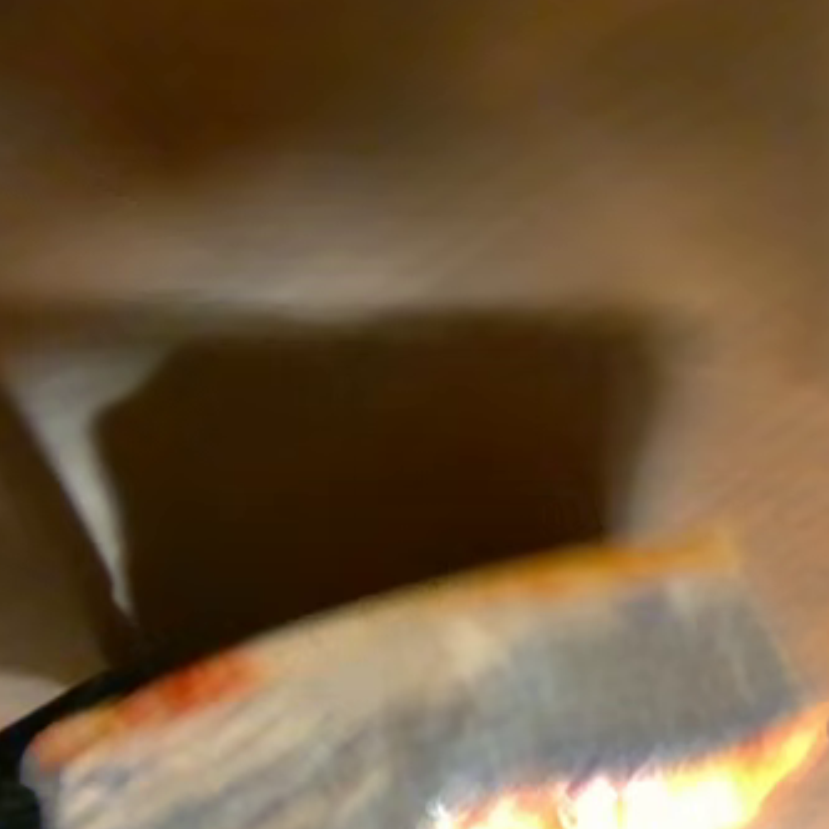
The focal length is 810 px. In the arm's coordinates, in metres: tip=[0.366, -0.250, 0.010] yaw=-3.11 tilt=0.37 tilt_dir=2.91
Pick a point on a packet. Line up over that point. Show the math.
Packet: at (464, 708)
Spot straight below the gripper: (528, 725)
Error right in the picture: about -0.007 m
Error up in the picture: about 0.001 m
Picture right, in the arm's axes = (cos(yaw), sin(yaw)) = (cos(-3.11), sin(-3.11)) = (-1.000, -0.032)
Picture up, in the arm's axes = (-sin(yaw), cos(yaw)) = (0.032, -1.000)
Move = error right * picture right + error up * picture up = -0.007 * (-1.000, -0.032) + 0.001 * (0.032, -1.000) = (0.007, -0.001) m
New position = tip + move = (0.366, -0.250) + (0.007, -0.001) = (0.373, -0.251) m
Length of the move = sqrt(0.007^2 + (-0.001)^2) = 0.007 m
Lined up to begin with (within 0.02 m)? 0.007 < 0.02, so yes
